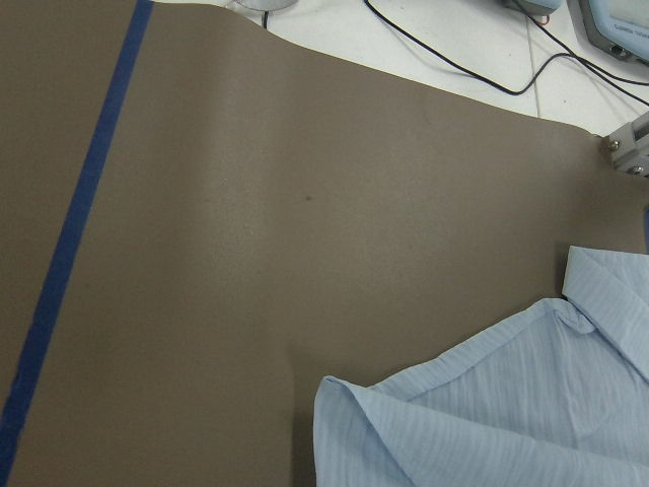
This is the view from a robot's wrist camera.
Tell me by how much the surface at (229, 229) is farther from the camera than the surface at (135, 439). No need to be exact.
5 cm
